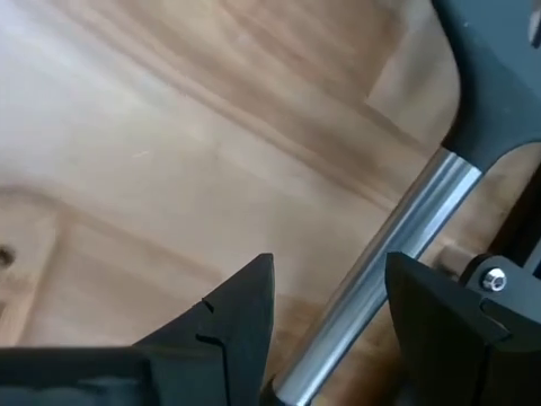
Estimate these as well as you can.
Checking: how far is the surface at (308, 296) from my camera right now?
A: 45.4 centimeters B: 31.6 centimeters C: 15.3 centimeters D: 22.0 centimeters
C

34 centimeters — is the surface at (362, 234) closer than that to the camera?
A: Yes B: No
A

Which is nearer to the camera, would you say: the surface at (293, 202) or the surface at (458, 193)?
A: the surface at (293, 202) B: the surface at (458, 193)
B

Tell me: the surface at (241, 328) or the surface at (127, 72), which is nearer the camera?
A: the surface at (127, 72) B: the surface at (241, 328)
B

Please compute the straight-line distance between the surface at (458, 193) and the surface at (308, 296).
A: 10.2 centimeters B: 3.6 centimeters C: 5.1 centimeters D: 7.2 centimeters
D

From this vantage point, how far off is the surface at (0, 50)?
A: 6.2 centimeters B: 11.3 centimeters
B

